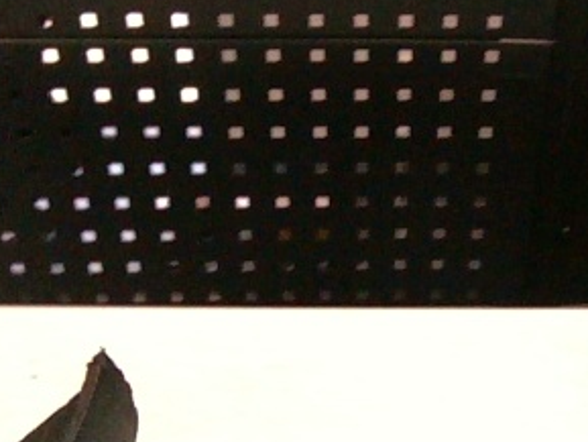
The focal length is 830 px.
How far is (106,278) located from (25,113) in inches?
7.08

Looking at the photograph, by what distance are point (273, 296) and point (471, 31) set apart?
330mm

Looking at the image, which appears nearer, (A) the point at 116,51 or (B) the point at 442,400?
(B) the point at 442,400

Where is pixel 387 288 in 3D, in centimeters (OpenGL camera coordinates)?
(9.7, -6.9, -84.1)

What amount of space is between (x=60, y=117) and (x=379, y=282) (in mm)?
337

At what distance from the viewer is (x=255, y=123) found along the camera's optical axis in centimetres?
74.5

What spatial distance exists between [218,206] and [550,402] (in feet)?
1.373

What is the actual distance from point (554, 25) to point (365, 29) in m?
0.162

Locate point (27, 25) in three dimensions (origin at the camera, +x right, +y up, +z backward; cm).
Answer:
(-21.4, 16.0, -71.1)

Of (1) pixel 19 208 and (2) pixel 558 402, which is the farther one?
(1) pixel 19 208

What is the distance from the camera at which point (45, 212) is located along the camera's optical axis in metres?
0.805

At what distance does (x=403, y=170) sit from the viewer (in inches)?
30.16

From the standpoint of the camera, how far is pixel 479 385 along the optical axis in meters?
0.465

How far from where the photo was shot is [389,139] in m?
0.749

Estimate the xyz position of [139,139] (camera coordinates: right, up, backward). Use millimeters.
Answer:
(-134, 72, -760)

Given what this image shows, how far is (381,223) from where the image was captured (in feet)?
2.621

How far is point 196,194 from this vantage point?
0.787m

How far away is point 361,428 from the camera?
44.4 cm

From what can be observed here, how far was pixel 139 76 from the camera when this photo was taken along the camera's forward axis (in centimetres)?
72.7

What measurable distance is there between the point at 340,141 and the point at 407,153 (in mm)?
63
